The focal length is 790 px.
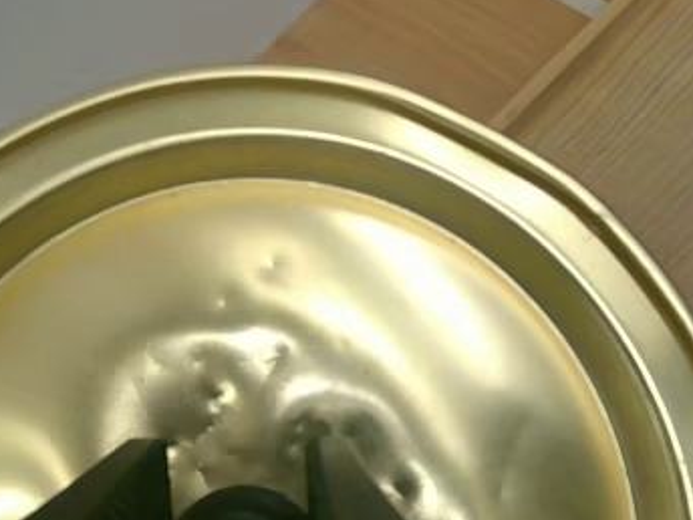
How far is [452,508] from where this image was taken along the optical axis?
135 millimetres

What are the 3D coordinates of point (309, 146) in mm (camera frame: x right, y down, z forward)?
(-7, -20, 137)

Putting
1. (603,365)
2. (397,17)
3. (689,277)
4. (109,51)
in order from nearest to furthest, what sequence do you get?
(603,365)
(689,277)
(109,51)
(397,17)

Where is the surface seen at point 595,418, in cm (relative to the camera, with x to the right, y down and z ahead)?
(4.3, 2.8, 13.8)

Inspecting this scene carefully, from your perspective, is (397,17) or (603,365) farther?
(397,17)

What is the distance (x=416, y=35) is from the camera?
42.5 centimetres

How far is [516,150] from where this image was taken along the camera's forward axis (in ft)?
0.441

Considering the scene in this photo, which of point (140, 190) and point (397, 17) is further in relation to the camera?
point (397, 17)

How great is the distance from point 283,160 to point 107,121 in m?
0.031

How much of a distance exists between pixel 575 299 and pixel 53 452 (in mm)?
94

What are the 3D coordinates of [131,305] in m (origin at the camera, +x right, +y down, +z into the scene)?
(-0.038, 0.008, 0.139)

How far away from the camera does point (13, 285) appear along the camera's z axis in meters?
0.138

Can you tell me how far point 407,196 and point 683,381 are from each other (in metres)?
0.056

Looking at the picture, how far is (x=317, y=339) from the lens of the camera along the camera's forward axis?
140 millimetres

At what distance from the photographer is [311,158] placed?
0.139 m

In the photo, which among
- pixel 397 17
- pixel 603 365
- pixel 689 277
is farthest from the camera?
pixel 397 17

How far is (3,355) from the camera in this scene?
0.444ft

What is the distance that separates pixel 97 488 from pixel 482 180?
0.259 feet

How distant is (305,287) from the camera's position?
0.142 m

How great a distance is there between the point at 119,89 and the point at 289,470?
72 mm

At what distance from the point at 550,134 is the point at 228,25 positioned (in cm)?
17.9

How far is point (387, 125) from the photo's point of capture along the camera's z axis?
0.136 metres

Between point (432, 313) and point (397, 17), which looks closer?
point (432, 313)
